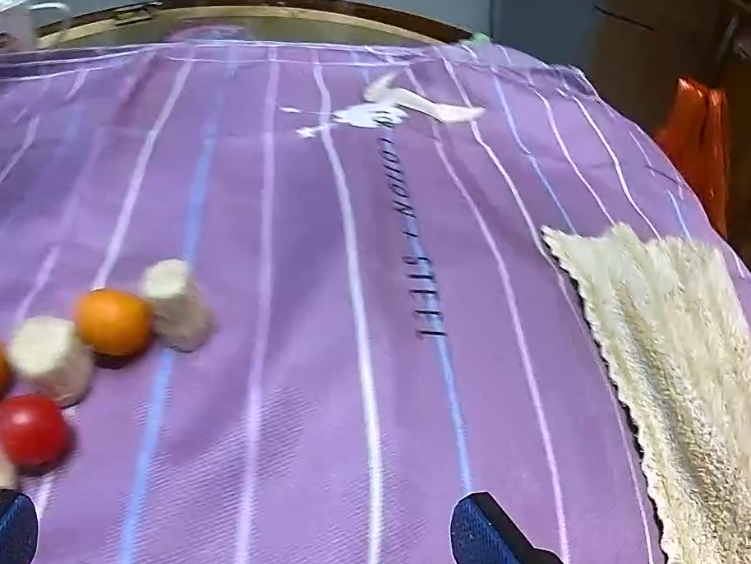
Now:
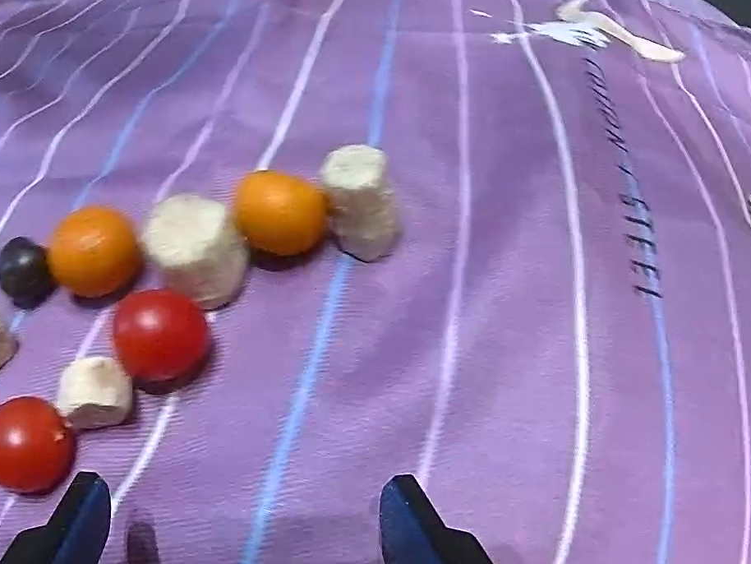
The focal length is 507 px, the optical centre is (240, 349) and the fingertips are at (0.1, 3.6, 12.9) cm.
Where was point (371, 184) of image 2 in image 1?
[179, 292]
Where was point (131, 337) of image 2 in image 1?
[11, 433]
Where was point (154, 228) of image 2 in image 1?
[17, 346]
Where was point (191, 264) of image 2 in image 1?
[49, 372]
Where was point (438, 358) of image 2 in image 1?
[246, 419]
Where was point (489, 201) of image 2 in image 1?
[283, 288]
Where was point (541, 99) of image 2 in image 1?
[334, 187]
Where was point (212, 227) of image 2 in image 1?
[62, 341]
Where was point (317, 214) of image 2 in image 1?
[142, 320]
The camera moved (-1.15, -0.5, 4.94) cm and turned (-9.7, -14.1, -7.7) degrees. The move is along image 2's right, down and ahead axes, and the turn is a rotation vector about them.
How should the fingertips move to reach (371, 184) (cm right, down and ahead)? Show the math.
Same point in image 1: (179, 292)
Lens distortion: too large to triangulate
Estimated depth ≈ 15.9 cm
Right of the camera ≈ 4.4 cm
Down from the camera ≈ -5.5 cm
From the fingertips = (right, down, depth) − fingertips = (4.4, -5.5, 15.9) − (0.1, 3.6, 12.9) = (4.3, -9.1, 3.0) cm
If I closed now, would that point be between the fingertips? no
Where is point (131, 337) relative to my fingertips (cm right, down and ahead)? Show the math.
Same point in image 1: (11, 433)
Lens distortion: too large to triangulate
Estimated depth ≈ 15.7 cm
Right of the camera = (x − centre x) × depth ÷ focal length = (131 − 240) × 15.7 ÷ 507 = -3.4 cm
Down from the camera = (y − centre y) × depth ÷ focal length = (337 − 349) × 15.7 ÷ 507 = -0.4 cm
From the fingertips = (right, down, depth) − fingertips = (-3.4, -0.4, 15.7) − (0.1, 3.6, 12.9) = (-3.5, -4.0, 2.8) cm
If I closed now, would that point be between the fingertips? no
